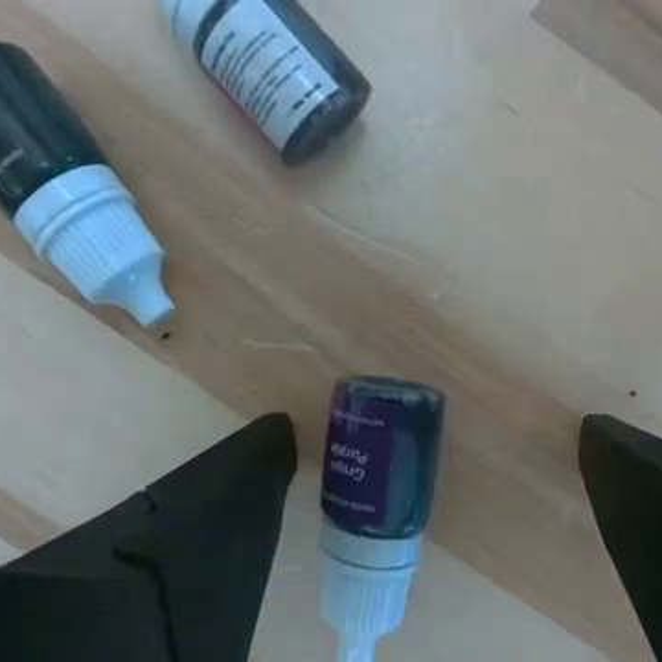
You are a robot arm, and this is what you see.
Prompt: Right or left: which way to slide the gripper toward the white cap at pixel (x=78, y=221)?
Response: Left!

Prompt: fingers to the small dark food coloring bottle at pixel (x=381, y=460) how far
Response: About 22 millimetres straight-line.

